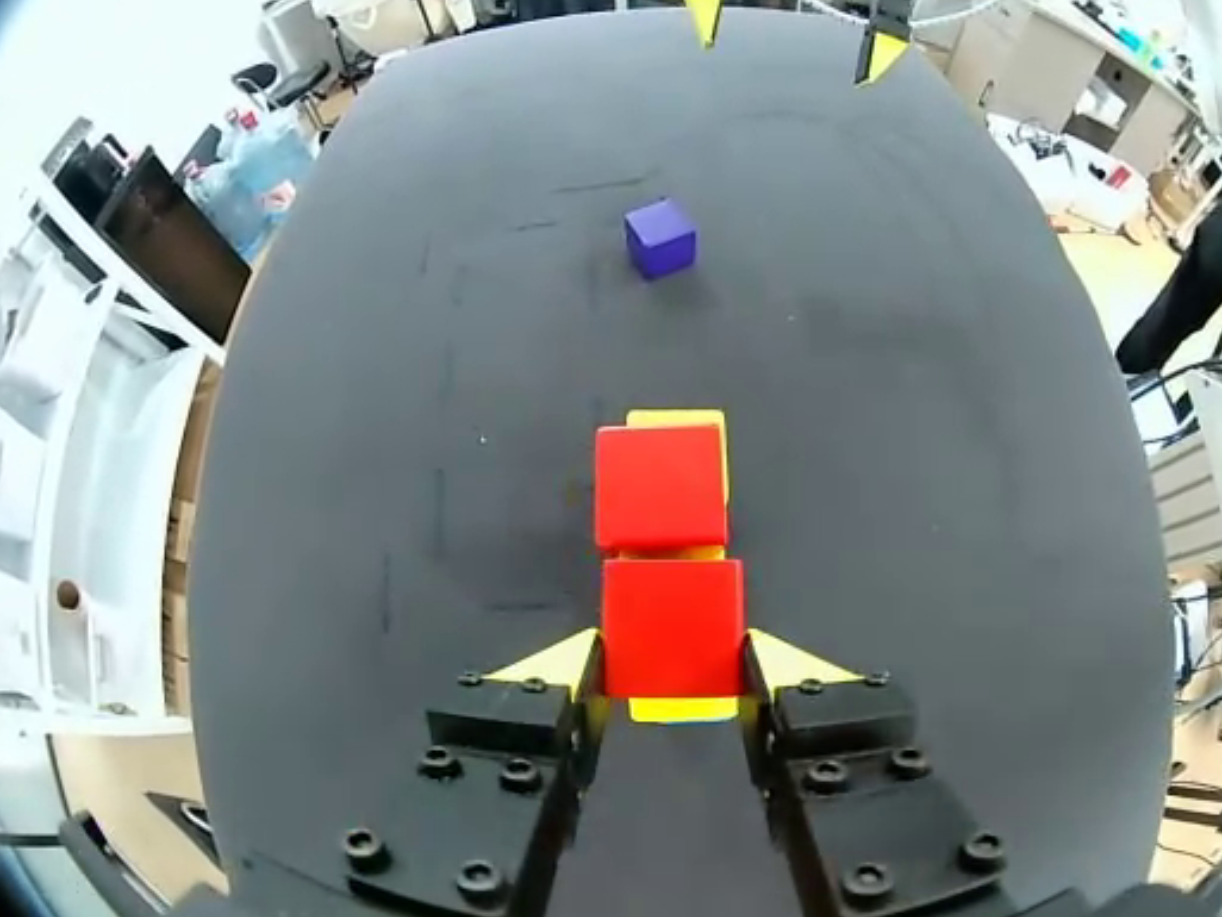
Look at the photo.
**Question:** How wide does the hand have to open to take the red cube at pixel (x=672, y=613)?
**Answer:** 3.0 centimeters

